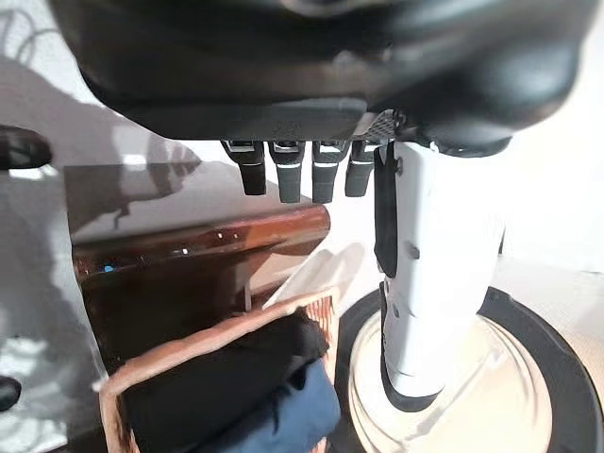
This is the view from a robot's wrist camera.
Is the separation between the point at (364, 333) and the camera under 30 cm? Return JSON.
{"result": false}
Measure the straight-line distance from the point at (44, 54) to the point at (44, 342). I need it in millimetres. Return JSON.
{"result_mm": 459}
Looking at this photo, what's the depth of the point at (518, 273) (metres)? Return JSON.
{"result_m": 1.411}
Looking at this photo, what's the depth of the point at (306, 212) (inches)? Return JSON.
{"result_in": 14.8}
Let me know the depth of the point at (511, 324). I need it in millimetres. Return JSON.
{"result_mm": 463}
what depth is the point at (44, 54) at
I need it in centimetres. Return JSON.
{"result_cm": 44.7}
